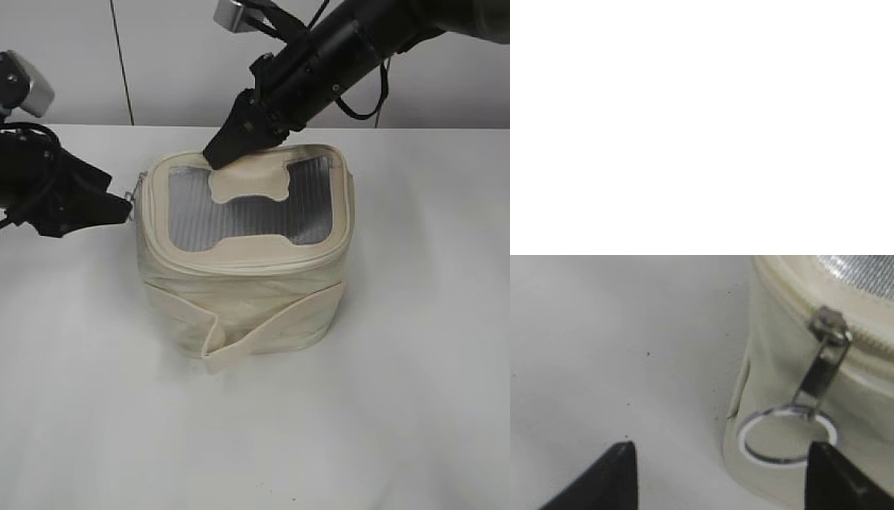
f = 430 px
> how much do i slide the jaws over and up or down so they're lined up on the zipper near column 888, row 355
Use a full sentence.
To center the zipper near column 888, row 355 on the tool axis, the gripper moves 3.8 centimeters to the right and 4.0 centimeters up.
